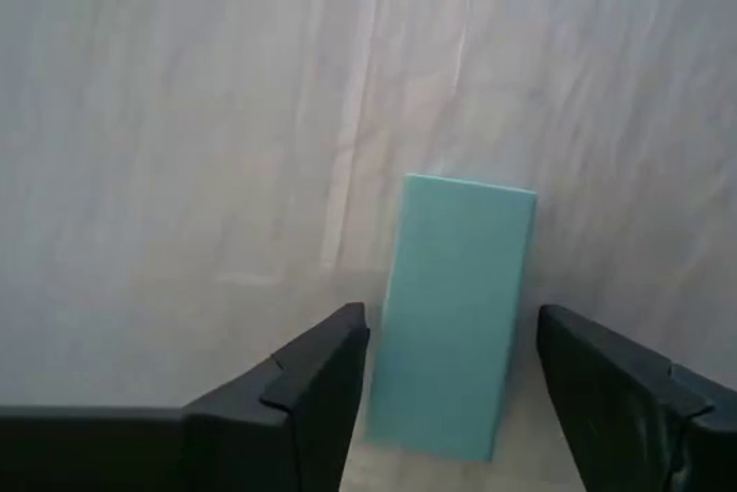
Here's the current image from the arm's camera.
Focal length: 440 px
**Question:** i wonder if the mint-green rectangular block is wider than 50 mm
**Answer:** No.

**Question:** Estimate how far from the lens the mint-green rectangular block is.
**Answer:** 92 mm.

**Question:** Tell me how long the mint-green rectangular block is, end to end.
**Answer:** 57 mm.

